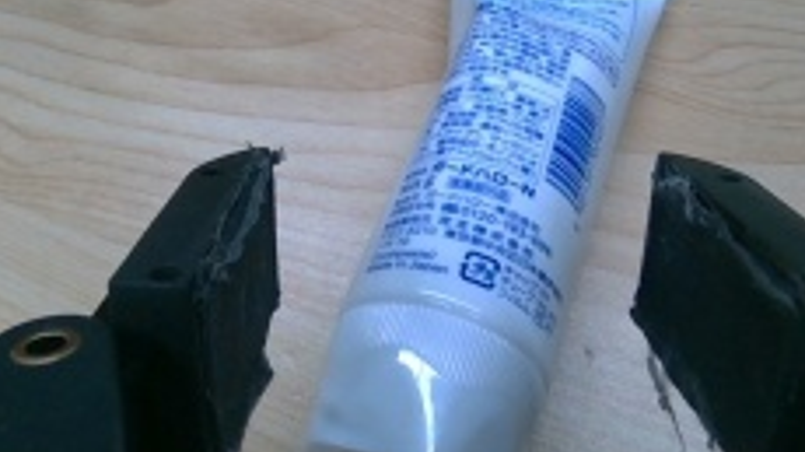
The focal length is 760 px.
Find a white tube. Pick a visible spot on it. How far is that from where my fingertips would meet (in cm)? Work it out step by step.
Where the fingertips would meet: pixel (458, 226), depth ≈ 11.2 cm
White tube: pixel (491, 222), depth ≈ 13.3 cm
Forward = object depth - fingertip depth = 13.3 - 11.2 = 2.1 cm
Right of the fingertips ≈ 0.8 cm
Down from the fingertips ≈ 0.1 cm
Total distance = sqrt(forward^2 + right^2 + down^2) = sqrt(2.1^2 + 0.8^2 + 0.1^2) = 2.2 cm
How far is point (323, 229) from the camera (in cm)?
17.9
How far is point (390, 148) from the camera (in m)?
0.191
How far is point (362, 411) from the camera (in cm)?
11.6
